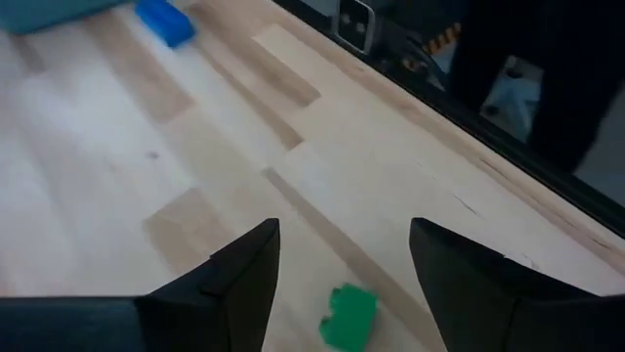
<question>Splitting the image down the middle, would the right piece hold less or more of the blue block at 164,22 than the left piece?</question>
<answer>less</answer>
<question>To move the view from the blue block at 164,22 over to the green block at 349,316, should the camera pan right or left?</question>
<answer>right</answer>
